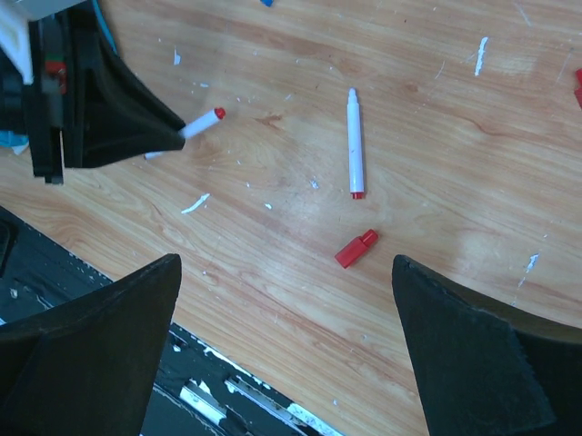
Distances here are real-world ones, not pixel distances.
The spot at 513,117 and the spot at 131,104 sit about 25.1 cm from each other.
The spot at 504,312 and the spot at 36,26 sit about 21.7 cm from each other.
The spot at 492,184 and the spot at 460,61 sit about 8.8 cm from each other.
